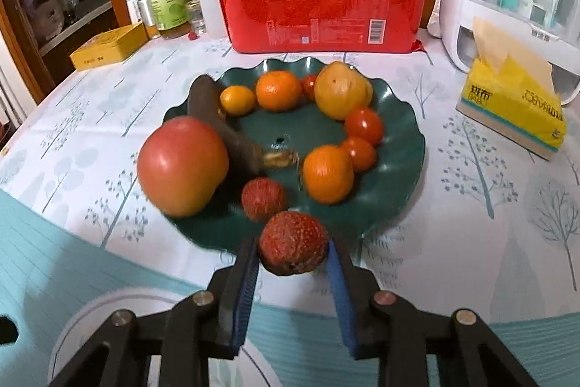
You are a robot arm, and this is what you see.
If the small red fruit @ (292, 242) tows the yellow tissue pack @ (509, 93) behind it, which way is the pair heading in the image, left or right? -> Left.
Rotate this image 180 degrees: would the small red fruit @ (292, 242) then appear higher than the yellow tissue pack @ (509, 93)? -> Yes.
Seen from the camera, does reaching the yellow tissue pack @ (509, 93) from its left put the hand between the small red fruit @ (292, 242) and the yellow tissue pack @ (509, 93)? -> Yes.
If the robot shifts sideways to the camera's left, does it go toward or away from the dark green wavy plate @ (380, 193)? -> Away from.
